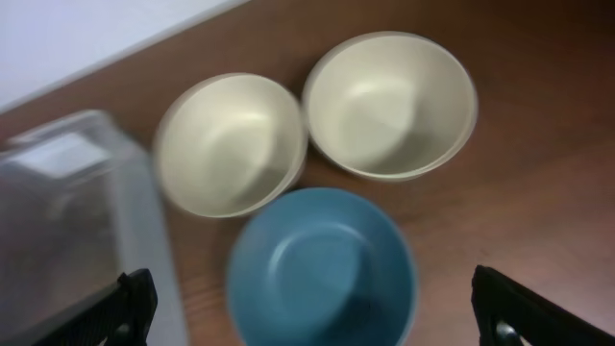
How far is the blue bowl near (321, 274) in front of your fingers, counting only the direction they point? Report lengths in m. 0.186 m.
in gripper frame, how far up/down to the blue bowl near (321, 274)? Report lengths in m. Down: 0.167 m.
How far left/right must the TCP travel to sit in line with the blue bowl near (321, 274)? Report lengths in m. Right: 0.017 m.
